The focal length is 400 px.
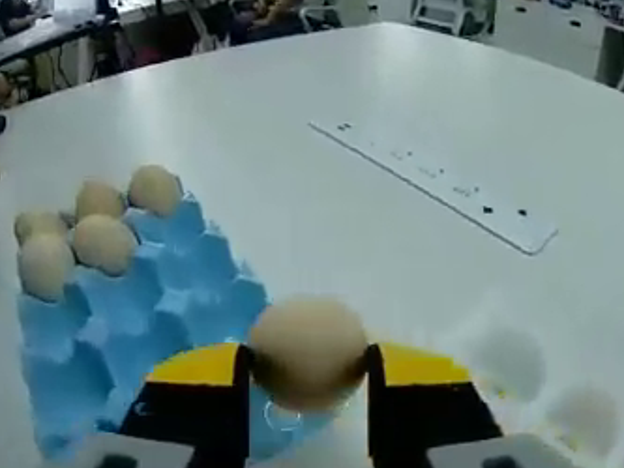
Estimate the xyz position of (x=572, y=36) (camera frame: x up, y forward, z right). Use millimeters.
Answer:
(1088, 1741, 1564)

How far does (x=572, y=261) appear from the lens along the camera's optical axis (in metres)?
0.258

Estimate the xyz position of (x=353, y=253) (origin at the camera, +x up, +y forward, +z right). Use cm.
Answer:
(-1.4, 28.1, 2.9)

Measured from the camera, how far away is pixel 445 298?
244mm

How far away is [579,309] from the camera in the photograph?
0.222 m

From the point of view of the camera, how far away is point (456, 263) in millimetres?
268

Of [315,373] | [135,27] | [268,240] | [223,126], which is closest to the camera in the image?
[315,373]

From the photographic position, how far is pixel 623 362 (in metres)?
0.184

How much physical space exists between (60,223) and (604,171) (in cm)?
52.5

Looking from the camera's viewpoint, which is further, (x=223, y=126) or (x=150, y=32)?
(x=150, y=32)

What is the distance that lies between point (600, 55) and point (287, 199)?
2334 millimetres

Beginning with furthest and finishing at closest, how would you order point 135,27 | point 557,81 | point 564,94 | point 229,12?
point 229,12 → point 135,27 → point 557,81 → point 564,94

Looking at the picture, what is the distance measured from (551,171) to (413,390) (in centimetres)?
36.8

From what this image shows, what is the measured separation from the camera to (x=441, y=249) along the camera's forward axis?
0.922 ft

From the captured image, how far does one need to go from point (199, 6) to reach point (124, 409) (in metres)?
2.271

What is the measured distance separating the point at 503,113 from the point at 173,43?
2010 millimetres

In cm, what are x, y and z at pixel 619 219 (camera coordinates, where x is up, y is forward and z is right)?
(-0.2, 28.8, 28.6)

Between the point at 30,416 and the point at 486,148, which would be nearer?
the point at 30,416

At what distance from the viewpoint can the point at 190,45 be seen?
2024 mm

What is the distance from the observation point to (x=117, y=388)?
0.158m

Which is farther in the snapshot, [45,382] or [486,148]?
[486,148]

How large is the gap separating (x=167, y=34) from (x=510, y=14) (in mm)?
2144

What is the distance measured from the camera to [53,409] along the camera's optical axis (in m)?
0.149
